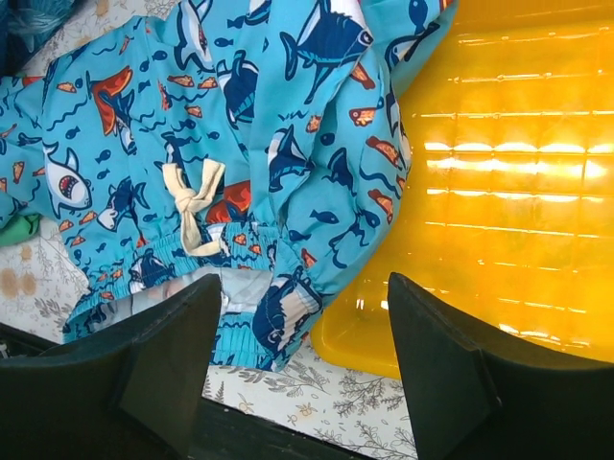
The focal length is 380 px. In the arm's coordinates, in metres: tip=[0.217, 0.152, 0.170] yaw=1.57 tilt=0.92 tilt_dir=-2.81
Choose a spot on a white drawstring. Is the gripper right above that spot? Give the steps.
White drawstring: at (190, 201)
Going straight down, the gripper lands at: (340, 270)
Offset right in the image ≈ -0.157 m
Offset up in the image ≈ 0.044 m
Image right, in the arm's axes = (cos(yaw), sin(yaw)) = (cos(1.57), sin(1.57)) = (0.001, 1.000)
Image up, in the arm's axes = (-sin(yaw), cos(yaw)) = (-1.000, 0.001)
Move = offset right × image right + offset up × image up = -0.157 × (0.001, 1.000) + 0.044 × (-1.000, 0.001) = (-0.044, -0.157) m
Goal = tip + move = (0.217, 0.152) + (-0.044, -0.157) = (0.173, -0.005) m
Length of the move = √((-0.044)² + (-0.157)²) = 0.163 m
Lined up (within 0.02 m)? 0.163 ≥ 0.02, so no
